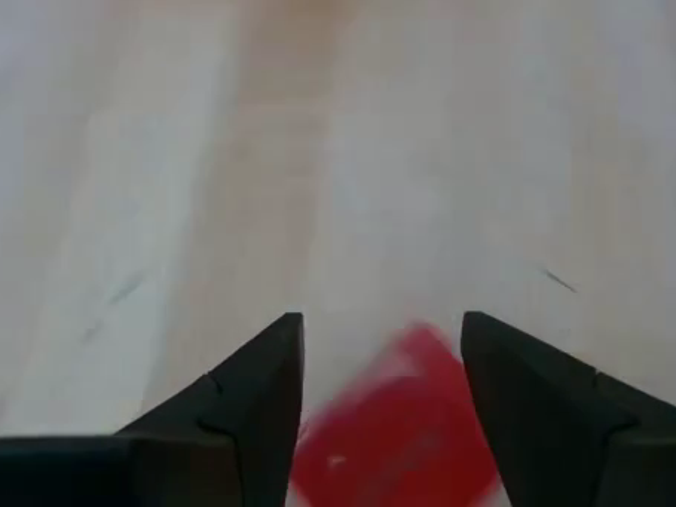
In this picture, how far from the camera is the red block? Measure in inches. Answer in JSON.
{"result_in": 5.5}
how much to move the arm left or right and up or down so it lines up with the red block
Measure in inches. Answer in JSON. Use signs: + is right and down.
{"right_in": 0.2, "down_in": 1.9}
